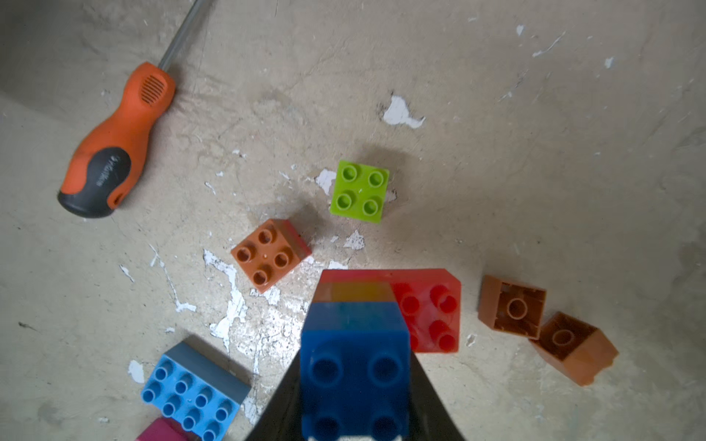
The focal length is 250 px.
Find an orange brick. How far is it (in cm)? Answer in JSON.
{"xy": [273, 250], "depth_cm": 15.1}
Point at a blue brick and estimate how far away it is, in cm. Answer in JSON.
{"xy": [197, 394], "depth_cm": 16.9}
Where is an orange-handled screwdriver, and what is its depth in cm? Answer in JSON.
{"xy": [106, 164], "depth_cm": 16.4}
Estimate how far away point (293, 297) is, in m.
0.189
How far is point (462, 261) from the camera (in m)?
0.188
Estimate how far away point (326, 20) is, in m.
0.192
